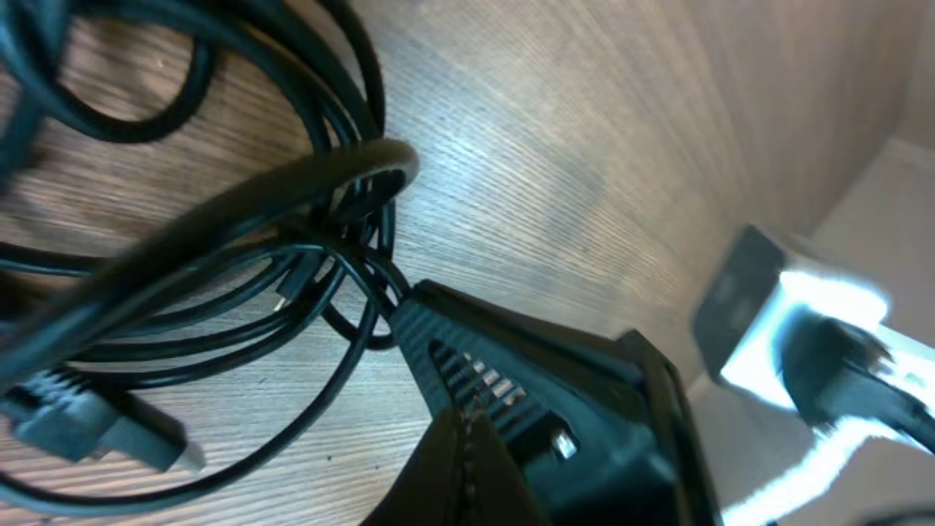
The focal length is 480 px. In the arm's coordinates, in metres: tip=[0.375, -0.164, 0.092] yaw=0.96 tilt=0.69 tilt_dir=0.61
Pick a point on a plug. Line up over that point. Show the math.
Plug: pixel (76, 418)
Where the gripper would land: (308, 246)
Offset right in the image ~ -0.075 m
Offset up in the image ~ -0.036 m
Image right, in the arm's axes = (cos(yaw), sin(yaw)) = (cos(0.96), sin(0.96)) = (0.574, 0.819)
Image up, in the arm's axes = (-sin(yaw), cos(yaw)) = (-0.819, 0.574)
Move = offset right * image right + offset up * image up = -0.075 * (0.574, 0.819) + (-0.036) * (-0.819, 0.574) = (-0.014, -0.082) m
Target = tip + move = (0.375, -0.164) + (-0.014, -0.082) = (0.361, -0.246) m
Distance to move = sqrt((-0.014)**2 + (-0.082)**2) = 0.083 m
Lined up before the move (within 0.02 m)? 0.083 >= 0.02, so no
